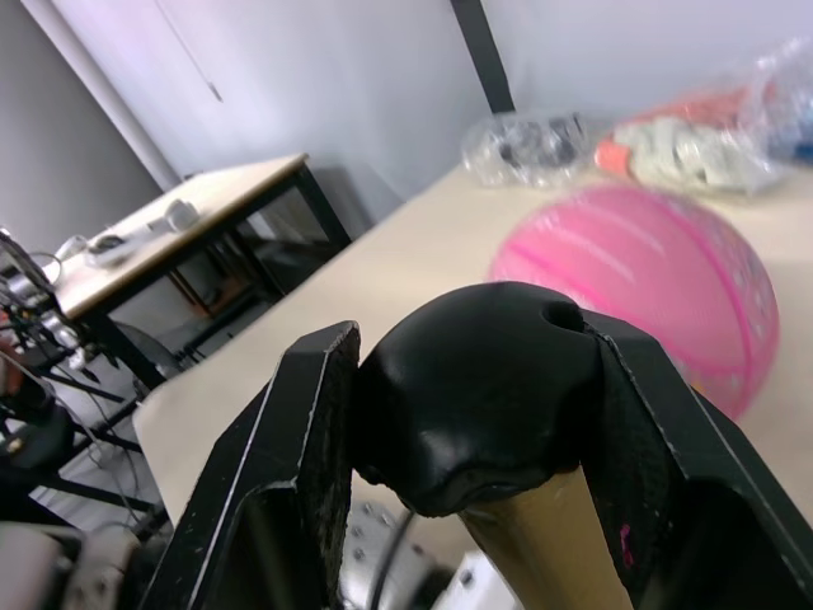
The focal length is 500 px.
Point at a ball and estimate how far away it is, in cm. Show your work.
Pixel: (642, 257)
Endpoints: (540, 210), (776, 347)
Size in pixels = sqrt((776 - 540)^2 + (347 - 210)^2) = 273 px
Real size: about 14.9 cm
Depth = focal length * real size / size in pixels = 500 * 14.9 / 273 = 27.3 cm
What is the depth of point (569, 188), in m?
0.68
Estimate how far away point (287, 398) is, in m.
0.07
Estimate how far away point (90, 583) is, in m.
0.24
